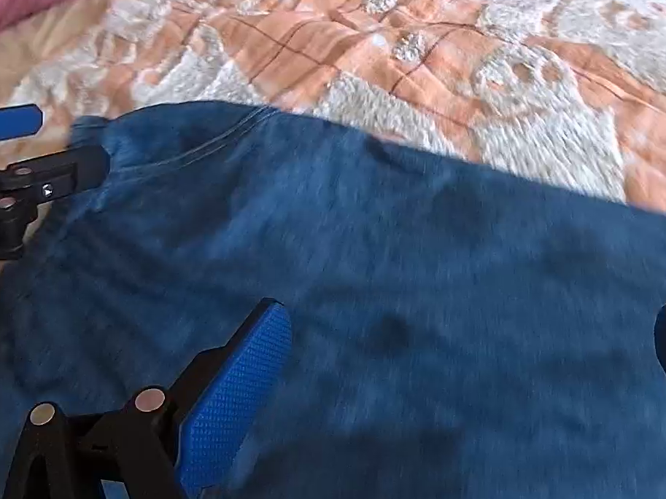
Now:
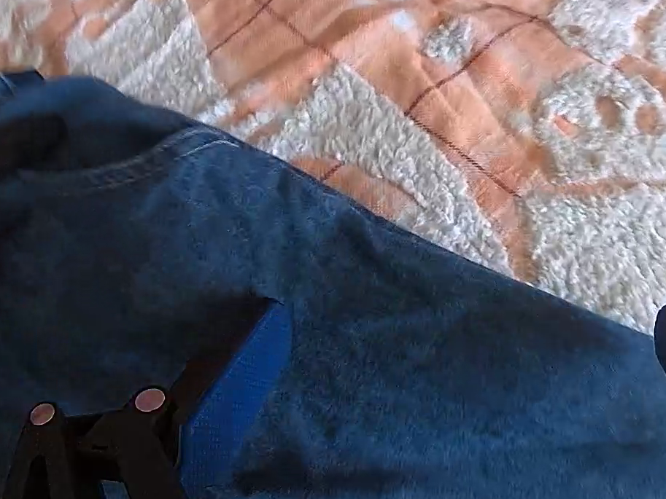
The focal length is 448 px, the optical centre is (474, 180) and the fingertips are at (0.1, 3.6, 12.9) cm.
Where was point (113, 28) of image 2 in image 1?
[168, 76]
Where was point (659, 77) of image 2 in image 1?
[554, 44]
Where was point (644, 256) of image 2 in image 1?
[560, 150]
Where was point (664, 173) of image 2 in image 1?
[567, 102]
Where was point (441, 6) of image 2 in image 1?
[401, 27]
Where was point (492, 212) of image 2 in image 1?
[453, 137]
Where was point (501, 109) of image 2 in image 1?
[450, 83]
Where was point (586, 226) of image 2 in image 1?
[516, 137]
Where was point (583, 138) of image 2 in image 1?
[507, 91]
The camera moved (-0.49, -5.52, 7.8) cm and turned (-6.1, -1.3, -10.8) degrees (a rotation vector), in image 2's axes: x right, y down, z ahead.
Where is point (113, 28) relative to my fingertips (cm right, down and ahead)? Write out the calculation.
In image 1: (168, 76)
Lens distortion: too large to triangulate
Depth ≈ 14.7 cm
Right of the camera ≈ -16.6 cm
Down from the camera ≈ -7.0 cm
From the fingertips = (right, down, depth) - fingertips = (-16.6, -7.0, 14.7) - (0.1, 3.6, 12.9) = (-16.7, -10.6, 1.8) cm
Would the fingertips close on that exact spot? no
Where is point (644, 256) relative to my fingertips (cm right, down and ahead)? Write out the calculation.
In image 1: (560, 150)
Lens distortion: small
With the camera's turn undone = (560, 150) rotated by (6.1, 1.3, 10.8) degrees = (580, 120)
Shift in y = 120 - 256 = -136 px
Pixels from centre = 120 - 180 = -60 px
Depth = (focal length × move down - pixels from centre × move ahead) / shift = (448 × (-5.52) - (-60) × 7.8) / (-136) = (-2472.96 - (-468)) / (-136) = -2004.96 / (-136) = 14.7 cm
Right of the camera ≈ 6.0 cm
Down from the camera ≈ 2.7 cm
From the fingertips = (right, down, depth) - fingertips = (6.0, 2.7, 14.7) - (0.1, 3.6, 12.9) = (5.9, -0.9, 1.8) cm
Would the fingertips close on that exact spot? no
